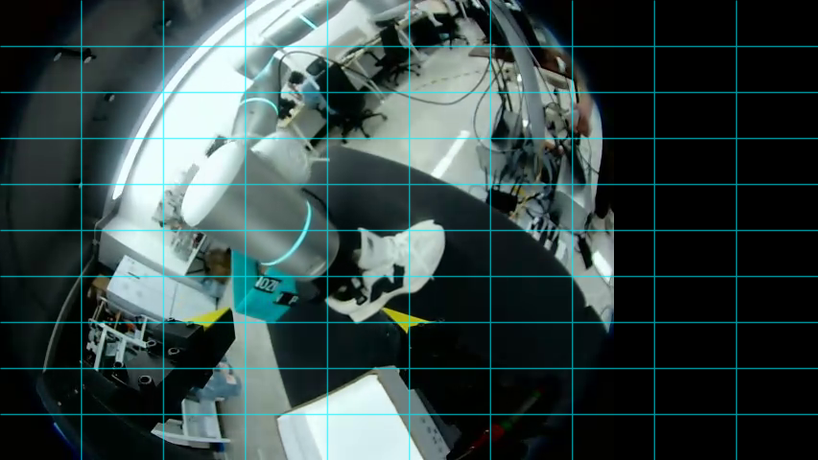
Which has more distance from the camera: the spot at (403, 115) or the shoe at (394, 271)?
The spot at (403, 115), I'd say.
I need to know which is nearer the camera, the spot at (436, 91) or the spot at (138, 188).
It looks like the spot at (436, 91) is nearer.
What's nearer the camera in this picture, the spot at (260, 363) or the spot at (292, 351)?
The spot at (292, 351) is closer to the camera.
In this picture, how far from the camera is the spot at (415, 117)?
About 1.69 meters from the camera.
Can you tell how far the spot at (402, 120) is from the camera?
Estimated at 1.84 meters.
